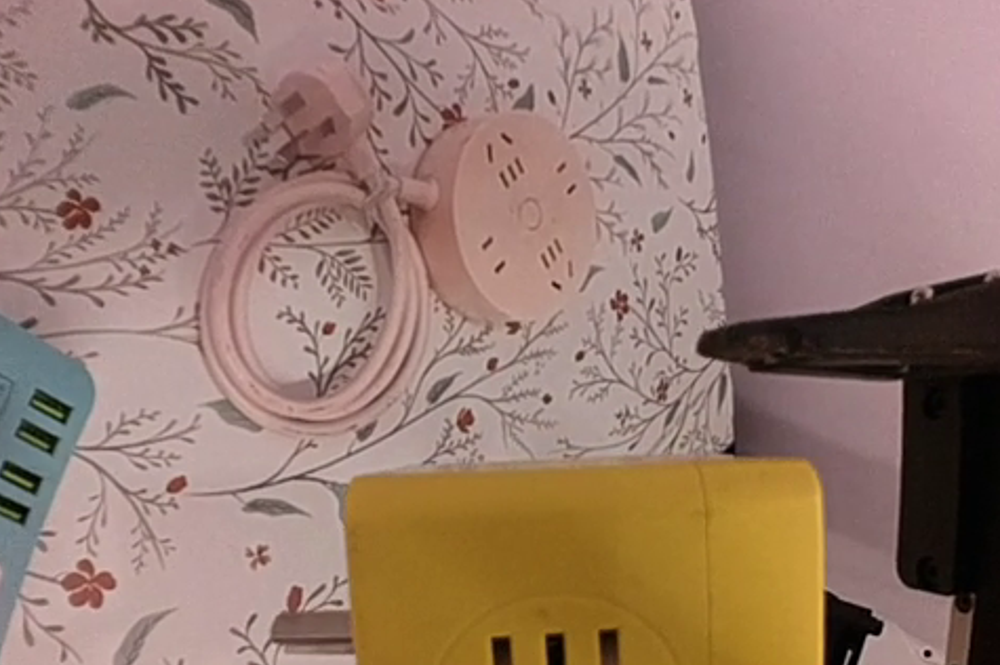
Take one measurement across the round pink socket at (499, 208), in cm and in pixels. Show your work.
Real size ≈ 9.4 cm
Endpoints: (480, 118), (524, 320)
Size in pixels = √((524 - 480)² + (320 - 118)²) = 207 px
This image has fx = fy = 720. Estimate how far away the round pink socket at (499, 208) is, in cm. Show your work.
Distance from the camera = focal length × real size / size in pixels = 720 × 9.4 / 207 = 32.7 cm
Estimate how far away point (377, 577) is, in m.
0.078
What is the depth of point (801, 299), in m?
0.580
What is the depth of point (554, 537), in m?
0.080
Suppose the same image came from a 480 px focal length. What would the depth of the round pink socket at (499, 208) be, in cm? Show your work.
Distance from the camera = focal length × real size / size in pixels = 480 × 9.4 / 207 = 21.8 cm
